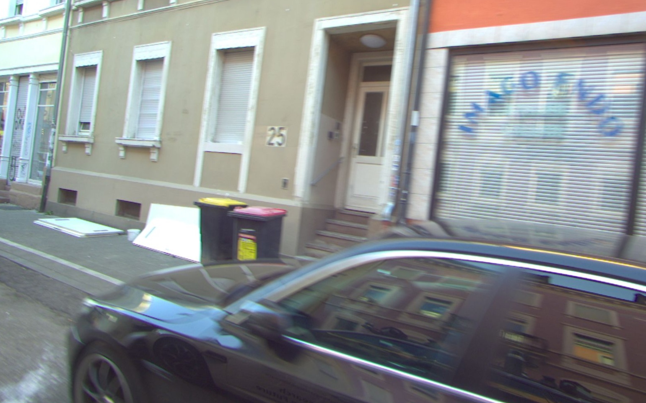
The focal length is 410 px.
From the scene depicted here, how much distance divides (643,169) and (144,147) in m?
8.54

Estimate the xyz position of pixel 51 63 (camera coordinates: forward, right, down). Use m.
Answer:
(11.51, -7.15, -3.51)

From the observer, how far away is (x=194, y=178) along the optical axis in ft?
26.2

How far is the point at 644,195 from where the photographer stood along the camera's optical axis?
4.14 m

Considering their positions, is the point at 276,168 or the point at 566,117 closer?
the point at 566,117

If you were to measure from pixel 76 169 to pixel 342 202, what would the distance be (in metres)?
7.12

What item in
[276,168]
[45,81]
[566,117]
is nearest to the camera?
[566,117]

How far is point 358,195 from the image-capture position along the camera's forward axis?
7.27m

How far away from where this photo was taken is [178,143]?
328 inches

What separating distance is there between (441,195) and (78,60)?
9803mm

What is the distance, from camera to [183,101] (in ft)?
27.3

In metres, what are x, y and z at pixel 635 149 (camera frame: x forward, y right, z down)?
(4.24, 3.37, -0.55)

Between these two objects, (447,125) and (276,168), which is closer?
(447,125)

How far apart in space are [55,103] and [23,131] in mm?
1141

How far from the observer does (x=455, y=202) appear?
5270 millimetres

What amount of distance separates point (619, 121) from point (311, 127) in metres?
4.06

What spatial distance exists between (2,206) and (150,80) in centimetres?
600

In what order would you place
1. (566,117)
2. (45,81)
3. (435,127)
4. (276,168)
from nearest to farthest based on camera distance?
1. (566,117)
2. (435,127)
3. (276,168)
4. (45,81)

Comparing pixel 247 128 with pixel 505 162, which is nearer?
pixel 505 162

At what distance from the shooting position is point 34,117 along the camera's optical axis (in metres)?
12.4

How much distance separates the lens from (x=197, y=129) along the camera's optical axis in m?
8.01

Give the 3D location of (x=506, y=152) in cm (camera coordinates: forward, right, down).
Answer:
(494, 226, -58)

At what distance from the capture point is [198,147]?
26.2ft
